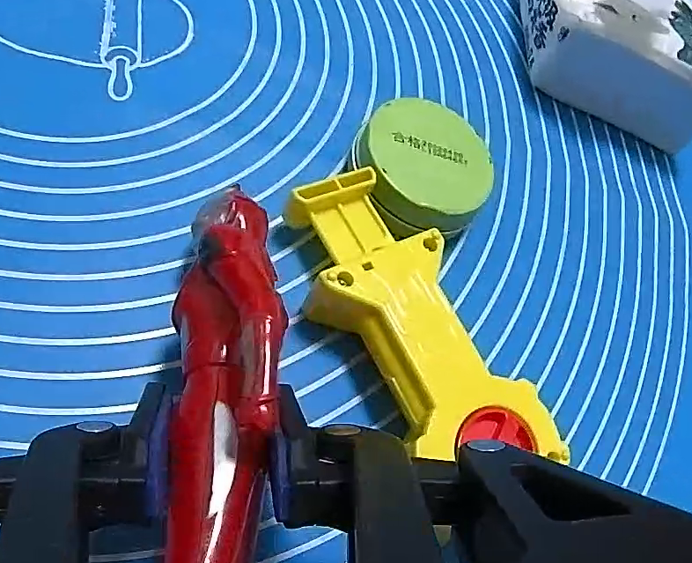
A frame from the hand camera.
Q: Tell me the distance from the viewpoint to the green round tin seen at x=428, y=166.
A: 21.3 centimeters
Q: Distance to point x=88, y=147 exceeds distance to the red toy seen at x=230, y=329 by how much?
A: 6.2 centimeters
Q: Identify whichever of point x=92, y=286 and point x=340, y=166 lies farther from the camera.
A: point x=340, y=166
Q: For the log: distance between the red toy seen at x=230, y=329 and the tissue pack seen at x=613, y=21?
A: 21.5 centimeters
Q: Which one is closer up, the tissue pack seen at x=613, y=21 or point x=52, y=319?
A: point x=52, y=319
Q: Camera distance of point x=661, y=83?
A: 26.2 centimeters
